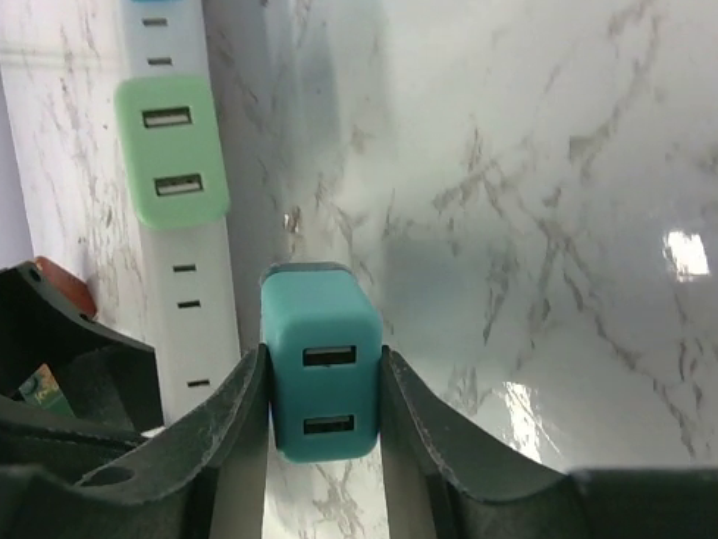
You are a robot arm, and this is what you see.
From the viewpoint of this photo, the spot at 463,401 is 0.162 meters away.
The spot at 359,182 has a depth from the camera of 0.187 meters.
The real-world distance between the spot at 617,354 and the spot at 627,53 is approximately 0.061 meters.
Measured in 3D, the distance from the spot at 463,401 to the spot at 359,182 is 0.076 meters.
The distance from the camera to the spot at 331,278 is 0.160 meters.
